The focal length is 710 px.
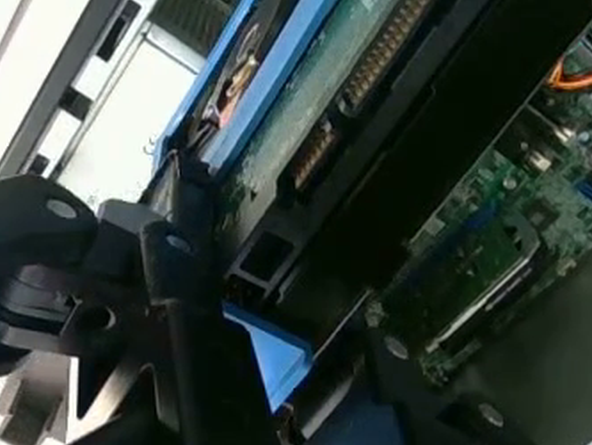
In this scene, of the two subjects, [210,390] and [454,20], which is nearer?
[210,390]

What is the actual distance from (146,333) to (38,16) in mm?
211

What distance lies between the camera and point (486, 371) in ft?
1.737

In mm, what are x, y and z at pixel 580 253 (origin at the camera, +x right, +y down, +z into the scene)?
(194, 22, 511)

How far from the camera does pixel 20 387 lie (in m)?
0.555

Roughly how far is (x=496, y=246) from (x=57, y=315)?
38.6 cm

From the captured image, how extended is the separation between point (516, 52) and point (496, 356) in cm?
45.0

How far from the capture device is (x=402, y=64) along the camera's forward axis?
113 millimetres

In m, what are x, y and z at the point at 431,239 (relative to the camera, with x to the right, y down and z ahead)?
(0.092, 0.012, 0.502)

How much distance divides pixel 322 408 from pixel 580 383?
0.359 metres

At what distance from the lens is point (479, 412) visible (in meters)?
0.121

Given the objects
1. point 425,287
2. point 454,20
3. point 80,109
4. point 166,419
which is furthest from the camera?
point 425,287

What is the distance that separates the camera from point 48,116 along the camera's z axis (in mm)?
291

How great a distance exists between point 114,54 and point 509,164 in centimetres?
28.7

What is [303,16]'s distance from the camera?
5.63 inches

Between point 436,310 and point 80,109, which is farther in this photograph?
point 436,310

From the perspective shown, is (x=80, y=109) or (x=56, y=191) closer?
(x=56, y=191)

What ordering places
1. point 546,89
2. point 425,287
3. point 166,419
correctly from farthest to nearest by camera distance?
point 425,287 → point 546,89 → point 166,419

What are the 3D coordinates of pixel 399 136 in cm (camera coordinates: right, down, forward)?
(1.6, -1.4, 11.6)

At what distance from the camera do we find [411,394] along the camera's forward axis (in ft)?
0.380

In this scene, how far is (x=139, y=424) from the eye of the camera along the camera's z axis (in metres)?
0.080

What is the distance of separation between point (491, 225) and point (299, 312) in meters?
0.369

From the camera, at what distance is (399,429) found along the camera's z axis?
0.098 meters
